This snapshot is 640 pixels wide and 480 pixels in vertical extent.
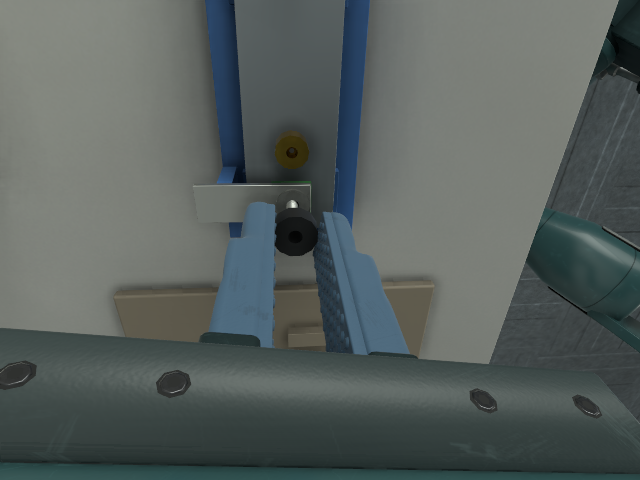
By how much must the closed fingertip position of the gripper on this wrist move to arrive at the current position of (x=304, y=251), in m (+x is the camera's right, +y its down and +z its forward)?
(0.004, 0.009, -0.001)

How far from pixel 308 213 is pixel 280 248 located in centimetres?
1.8

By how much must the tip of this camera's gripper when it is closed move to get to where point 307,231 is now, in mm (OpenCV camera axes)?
(5, 1, -6)

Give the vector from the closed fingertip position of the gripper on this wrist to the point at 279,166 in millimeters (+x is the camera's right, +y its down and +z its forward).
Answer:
(-8, -28, 16)

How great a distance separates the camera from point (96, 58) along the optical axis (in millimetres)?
187

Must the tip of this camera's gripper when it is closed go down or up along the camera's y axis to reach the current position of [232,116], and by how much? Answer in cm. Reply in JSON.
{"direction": "up", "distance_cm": 5.4}

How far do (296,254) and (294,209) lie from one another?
1.8 centimetres

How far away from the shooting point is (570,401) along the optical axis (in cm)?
6.9

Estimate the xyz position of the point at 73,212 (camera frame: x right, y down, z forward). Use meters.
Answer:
(-0.146, -0.016, 0.226)

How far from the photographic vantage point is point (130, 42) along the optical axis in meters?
0.185

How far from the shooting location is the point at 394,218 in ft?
0.814

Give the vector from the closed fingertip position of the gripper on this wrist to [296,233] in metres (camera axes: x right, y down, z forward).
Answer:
(0.000, 0.002, 0.003)

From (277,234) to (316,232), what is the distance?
15mm

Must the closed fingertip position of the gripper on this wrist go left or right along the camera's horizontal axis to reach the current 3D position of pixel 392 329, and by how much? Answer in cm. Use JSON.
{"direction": "right", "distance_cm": 2.8}

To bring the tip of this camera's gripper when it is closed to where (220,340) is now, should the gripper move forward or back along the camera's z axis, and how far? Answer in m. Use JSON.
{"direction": "back", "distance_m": 0.076}

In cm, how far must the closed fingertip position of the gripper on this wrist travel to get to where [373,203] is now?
10.1

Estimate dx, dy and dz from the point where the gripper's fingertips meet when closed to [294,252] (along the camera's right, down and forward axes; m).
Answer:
(0.000, 0.009, -0.002)

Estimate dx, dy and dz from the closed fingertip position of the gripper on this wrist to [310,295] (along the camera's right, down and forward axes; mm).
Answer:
(3, 43, 111)

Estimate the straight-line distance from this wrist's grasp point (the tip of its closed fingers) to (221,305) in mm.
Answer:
66

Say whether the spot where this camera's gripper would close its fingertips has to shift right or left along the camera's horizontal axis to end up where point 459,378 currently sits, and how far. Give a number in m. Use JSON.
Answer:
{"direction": "right", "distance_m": 0.035}
